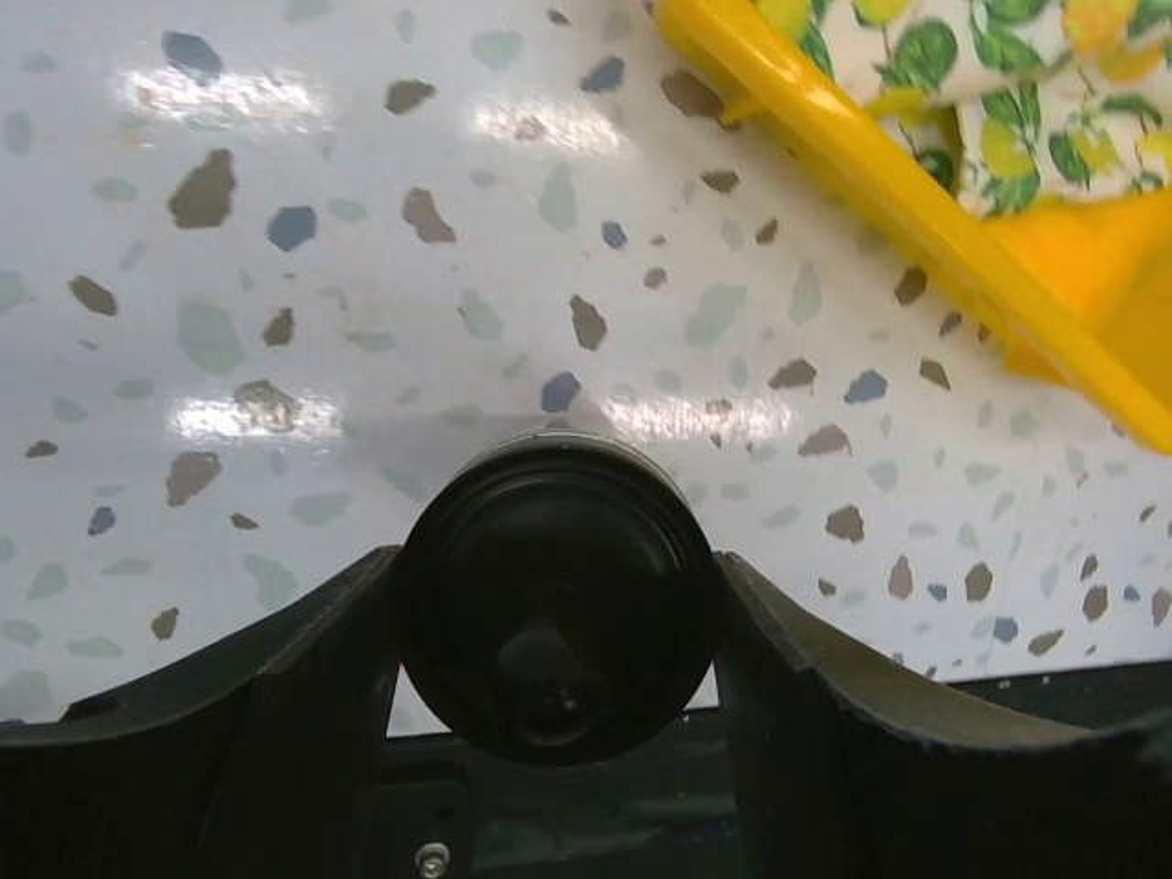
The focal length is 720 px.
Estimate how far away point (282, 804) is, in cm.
8.2
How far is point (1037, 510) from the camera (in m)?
0.314
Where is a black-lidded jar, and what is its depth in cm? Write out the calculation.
Pixel: (559, 581)
Edges: (470, 462), (639, 743)
Apparent span = √((639 - 470)² + (743 - 462)²) = 328 px
Real span ≈ 6.2 cm
Distance = focal length × real span / apparent span = 720 × 6.2 / 328 = 13.6 cm
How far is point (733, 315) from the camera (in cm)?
25.8
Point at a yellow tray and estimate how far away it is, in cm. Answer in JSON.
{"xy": [1112, 312], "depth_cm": 28.9}
